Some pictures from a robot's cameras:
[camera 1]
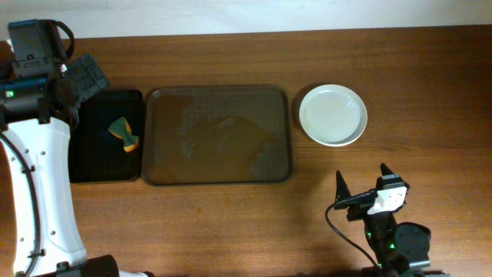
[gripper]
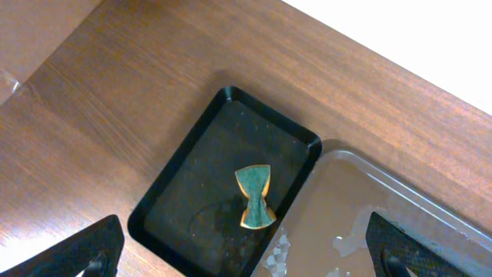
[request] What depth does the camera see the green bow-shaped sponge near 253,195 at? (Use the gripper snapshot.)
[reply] 37.2 cm
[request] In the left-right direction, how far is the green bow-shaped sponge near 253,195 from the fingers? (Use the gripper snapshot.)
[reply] Right by 1.1 cm
